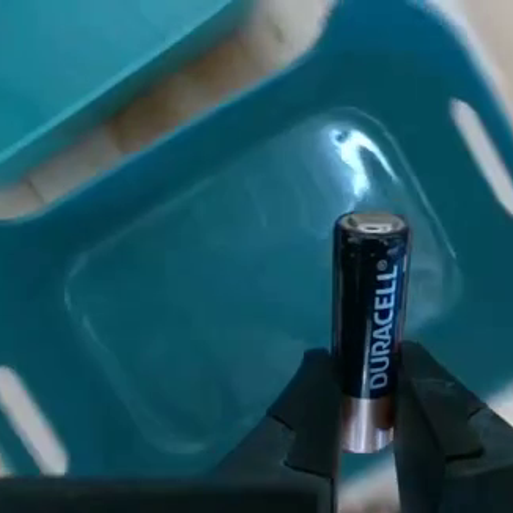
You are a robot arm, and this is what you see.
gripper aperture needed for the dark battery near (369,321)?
1.2 cm
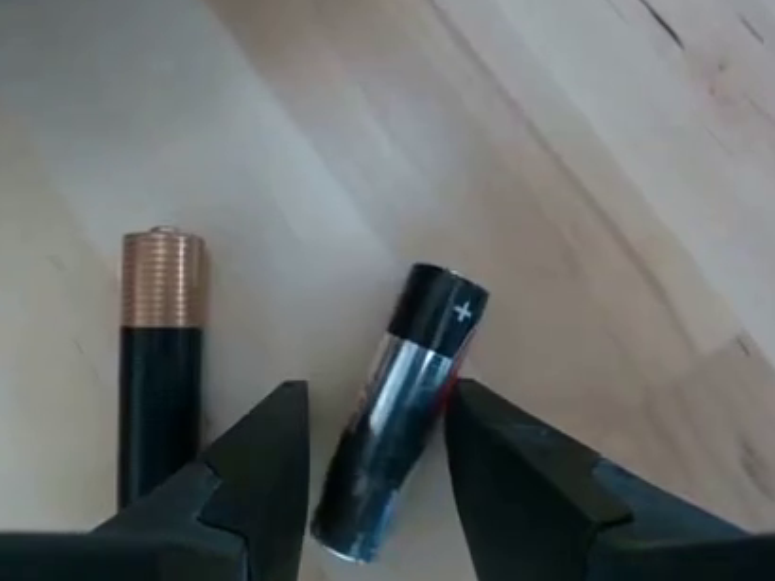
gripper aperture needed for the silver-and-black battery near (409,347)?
1.3 cm
